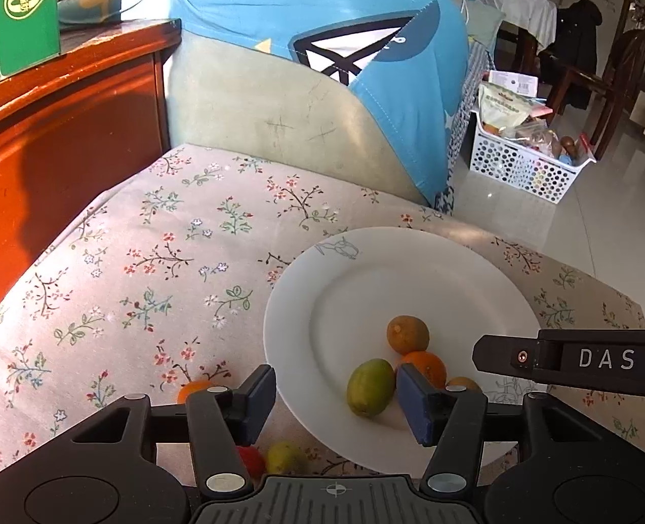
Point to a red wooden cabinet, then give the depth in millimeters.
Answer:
(33, 175), 259 millimeters

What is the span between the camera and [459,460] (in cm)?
6.4

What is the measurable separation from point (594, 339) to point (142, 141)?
0.445 meters

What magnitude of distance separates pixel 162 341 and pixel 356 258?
161 millimetres

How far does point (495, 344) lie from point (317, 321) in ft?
0.422

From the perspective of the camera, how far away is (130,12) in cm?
34.5

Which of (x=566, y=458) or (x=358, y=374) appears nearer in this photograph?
(x=566, y=458)

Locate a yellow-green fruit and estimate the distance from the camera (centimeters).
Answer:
(285,457), 17.4 centimeters

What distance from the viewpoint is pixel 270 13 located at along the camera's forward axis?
11.97 inches

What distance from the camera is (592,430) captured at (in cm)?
6.5

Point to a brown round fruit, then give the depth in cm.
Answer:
(406,333), 23.3 cm

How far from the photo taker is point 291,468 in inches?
6.76

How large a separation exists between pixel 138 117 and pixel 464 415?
0.424 meters

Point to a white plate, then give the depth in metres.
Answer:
(438, 276), 0.300 metres

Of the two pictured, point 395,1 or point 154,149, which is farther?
point 154,149

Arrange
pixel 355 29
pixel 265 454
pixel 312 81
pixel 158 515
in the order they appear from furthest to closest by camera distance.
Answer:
pixel 312 81
pixel 355 29
pixel 265 454
pixel 158 515

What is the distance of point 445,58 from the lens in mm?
283

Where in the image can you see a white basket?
(524, 165)

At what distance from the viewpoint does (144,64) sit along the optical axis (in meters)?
0.337

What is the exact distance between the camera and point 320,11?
289mm

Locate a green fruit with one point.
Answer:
[370, 386]

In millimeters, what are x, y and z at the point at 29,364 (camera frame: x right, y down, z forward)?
(-219, 72, 212)

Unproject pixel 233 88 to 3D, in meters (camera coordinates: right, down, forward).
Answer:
(-0.097, -0.187, 0.369)
